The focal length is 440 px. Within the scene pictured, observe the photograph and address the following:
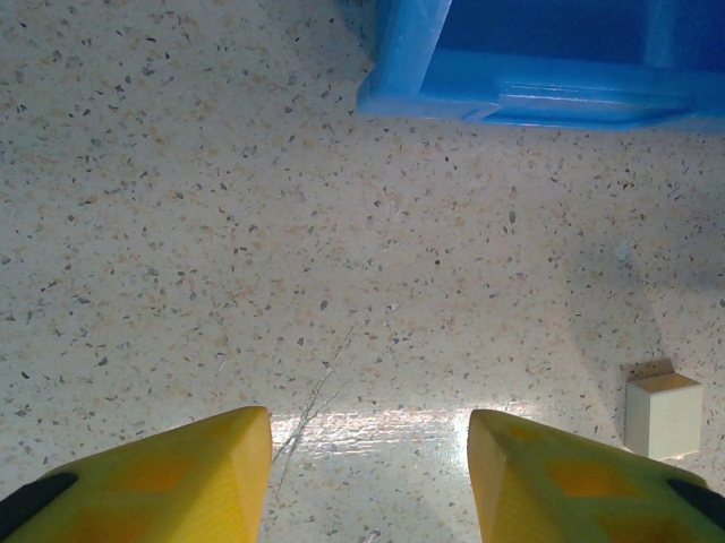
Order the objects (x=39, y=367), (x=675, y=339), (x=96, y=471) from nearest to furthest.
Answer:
(x=96, y=471), (x=39, y=367), (x=675, y=339)

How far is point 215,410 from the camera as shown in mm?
189

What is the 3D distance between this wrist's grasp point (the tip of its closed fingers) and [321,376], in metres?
0.105

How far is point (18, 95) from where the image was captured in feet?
0.513

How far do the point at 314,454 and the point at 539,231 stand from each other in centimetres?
14.7

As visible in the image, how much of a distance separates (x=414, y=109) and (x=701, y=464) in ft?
0.867

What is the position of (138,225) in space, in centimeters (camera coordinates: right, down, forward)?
(-8.7, -1.8, 17.1)

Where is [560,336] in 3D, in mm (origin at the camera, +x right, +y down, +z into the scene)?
(98, 33, 218)

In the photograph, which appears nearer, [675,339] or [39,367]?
[39,367]

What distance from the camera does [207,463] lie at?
6.6 cm

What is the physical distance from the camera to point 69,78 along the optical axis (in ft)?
0.521

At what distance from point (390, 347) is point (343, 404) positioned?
1.31 inches

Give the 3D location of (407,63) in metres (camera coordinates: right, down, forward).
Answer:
(0.012, -0.057, 0.120)

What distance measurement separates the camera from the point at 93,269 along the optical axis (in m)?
0.170

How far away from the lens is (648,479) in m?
0.062

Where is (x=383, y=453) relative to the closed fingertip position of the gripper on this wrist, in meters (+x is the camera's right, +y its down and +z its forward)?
(0.009, 0.052, 0.115)

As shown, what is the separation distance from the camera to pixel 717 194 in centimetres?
22.4

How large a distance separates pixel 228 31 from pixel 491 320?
0.166 m

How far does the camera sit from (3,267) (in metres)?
0.164

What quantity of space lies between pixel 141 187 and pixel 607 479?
0.173 meters

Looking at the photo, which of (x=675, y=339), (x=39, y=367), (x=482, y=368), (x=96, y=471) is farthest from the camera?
(x=675, y=339)

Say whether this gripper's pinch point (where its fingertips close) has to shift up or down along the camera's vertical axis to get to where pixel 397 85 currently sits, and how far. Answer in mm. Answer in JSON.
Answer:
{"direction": "up", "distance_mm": 88}

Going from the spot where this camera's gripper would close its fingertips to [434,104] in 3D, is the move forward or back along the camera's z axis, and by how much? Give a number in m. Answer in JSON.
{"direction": "forward", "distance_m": 0.044}

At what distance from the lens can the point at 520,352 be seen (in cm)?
21.5

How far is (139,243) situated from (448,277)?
0.427ft

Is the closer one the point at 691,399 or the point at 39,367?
the point at 39,367

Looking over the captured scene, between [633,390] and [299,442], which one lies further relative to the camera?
[633,390]
